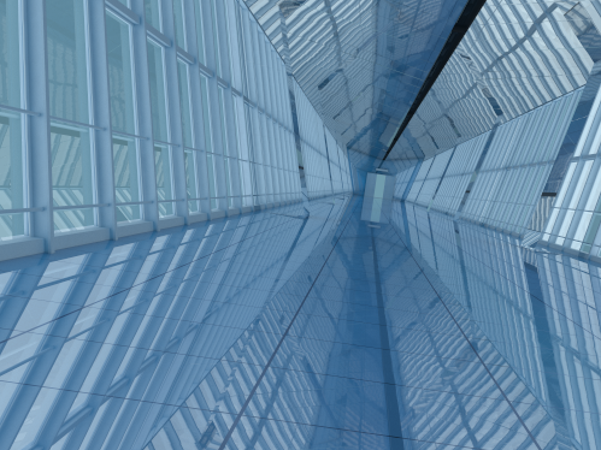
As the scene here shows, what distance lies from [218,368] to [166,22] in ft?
33.5

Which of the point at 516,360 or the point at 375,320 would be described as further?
the point at 375,320

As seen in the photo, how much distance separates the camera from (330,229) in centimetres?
1896

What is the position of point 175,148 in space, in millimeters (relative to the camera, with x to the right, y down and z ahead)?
(-1646, -983, 14199)

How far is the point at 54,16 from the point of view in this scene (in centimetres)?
2597

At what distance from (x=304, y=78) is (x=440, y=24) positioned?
2282cm

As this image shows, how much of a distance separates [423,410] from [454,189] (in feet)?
186

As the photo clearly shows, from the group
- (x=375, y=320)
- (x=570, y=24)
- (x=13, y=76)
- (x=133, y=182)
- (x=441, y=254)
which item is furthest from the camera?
(x=13, y=76)

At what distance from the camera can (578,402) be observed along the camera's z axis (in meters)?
4.92

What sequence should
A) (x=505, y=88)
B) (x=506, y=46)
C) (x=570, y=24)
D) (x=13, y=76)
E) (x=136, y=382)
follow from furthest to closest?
1. (x=505, y=88)
2. (x=13, y=76)
3. (x=506, y=46)
4. (x=570, y=24)
5. (x=136, y=382)

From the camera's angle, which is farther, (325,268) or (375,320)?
(325,268)

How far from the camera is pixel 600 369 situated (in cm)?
602

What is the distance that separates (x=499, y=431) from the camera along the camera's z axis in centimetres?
410

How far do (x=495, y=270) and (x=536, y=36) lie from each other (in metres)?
6.67

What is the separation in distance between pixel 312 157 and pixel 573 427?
123 ft

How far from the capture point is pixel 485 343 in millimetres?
6480

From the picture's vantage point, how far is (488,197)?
41.3 metres

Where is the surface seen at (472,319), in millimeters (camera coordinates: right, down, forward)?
(1193, 624, 7668)

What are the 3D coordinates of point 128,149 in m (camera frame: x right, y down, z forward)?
(-3.72, -1.62, 23.53)

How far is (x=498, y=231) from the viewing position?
115 ft

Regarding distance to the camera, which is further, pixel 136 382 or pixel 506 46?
pixel 506 46

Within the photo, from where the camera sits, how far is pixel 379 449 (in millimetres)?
3605

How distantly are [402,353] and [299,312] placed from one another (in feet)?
3.97
